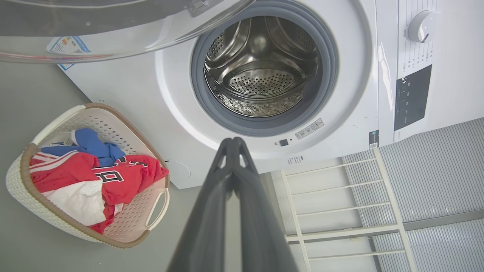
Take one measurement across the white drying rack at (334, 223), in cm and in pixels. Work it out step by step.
Physical span ≈ 95.1 cm
Opposite edges: (296, 233), (398, 209)
Span in the image = √((398 - 296)² + (233 - 209)²) = 105 px
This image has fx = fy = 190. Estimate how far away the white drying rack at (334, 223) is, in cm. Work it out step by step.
Distance = focal length · physical span / span in the image = 190 · 95.1 / 105 = 172.1 cm
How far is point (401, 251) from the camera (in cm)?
154.8
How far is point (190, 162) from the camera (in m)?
0.62
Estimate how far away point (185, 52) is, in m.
0.42
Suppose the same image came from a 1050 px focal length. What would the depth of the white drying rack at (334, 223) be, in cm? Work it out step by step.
Distance = focal length · physical span / span in the image = 1050 · 95.1 / 105 = 951.0 cm
